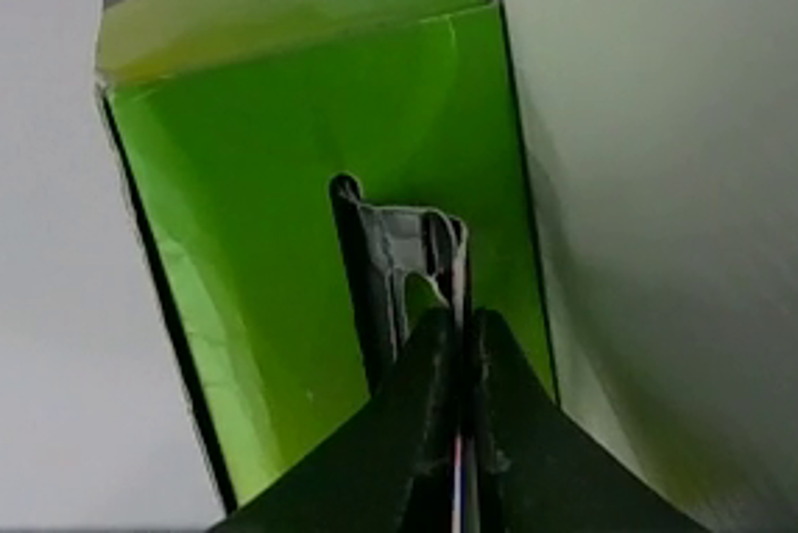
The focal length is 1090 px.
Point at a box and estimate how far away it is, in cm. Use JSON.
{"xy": [294, 48], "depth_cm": 13.5}
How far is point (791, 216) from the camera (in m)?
0.084
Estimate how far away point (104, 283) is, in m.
0.635
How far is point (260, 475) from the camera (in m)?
0.154
